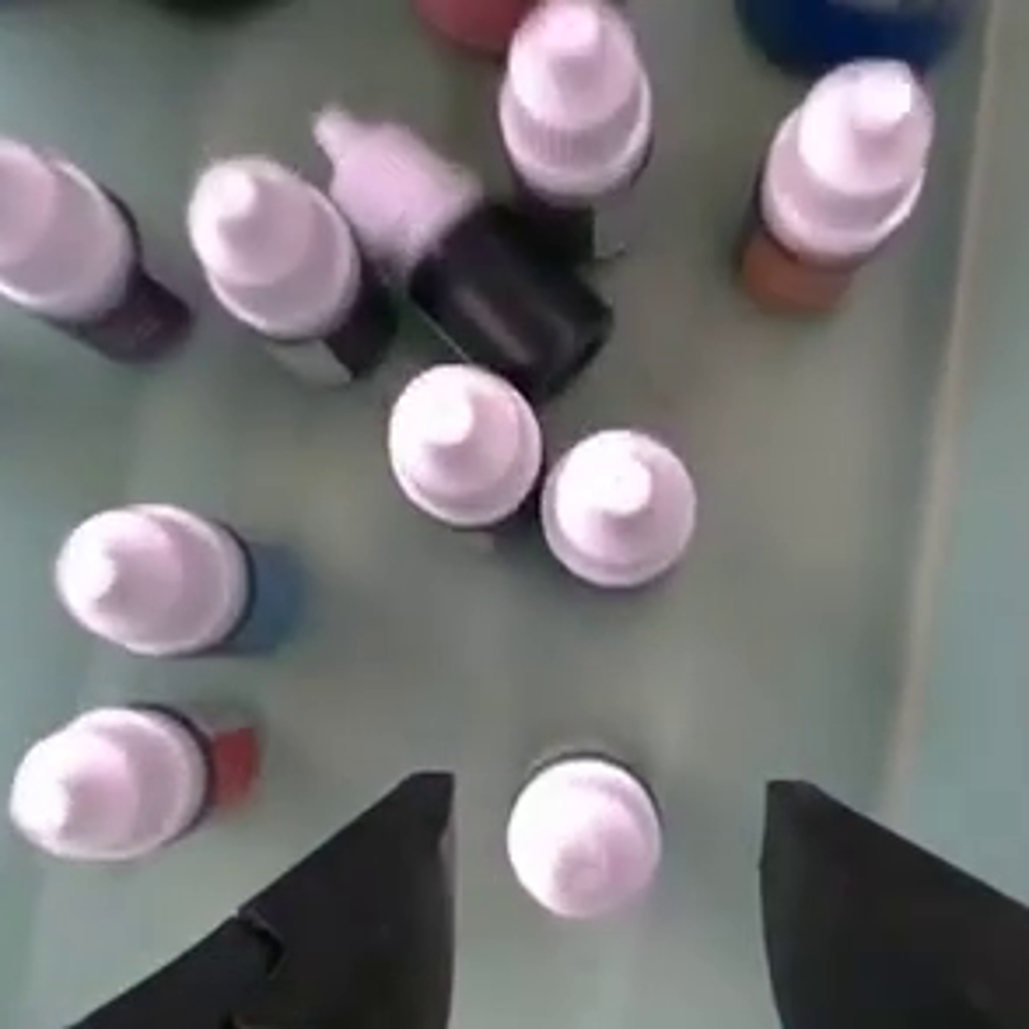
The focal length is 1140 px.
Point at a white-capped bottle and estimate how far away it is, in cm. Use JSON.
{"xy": [624, 491], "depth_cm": 11.9}
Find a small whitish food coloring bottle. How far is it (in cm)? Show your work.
Pixel: (575, 85)
Opposite edges: (502, 133), (649, 133)
Apparent size = 649 - 502 = 147 px
True size ≈ 1.7 cm
Depth = focal length · true size / apparent size = 1140 · 1.7 / 147 = 13.2 cm
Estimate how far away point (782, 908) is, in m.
0.096
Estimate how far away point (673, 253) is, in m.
0.164
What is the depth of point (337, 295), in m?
0.139
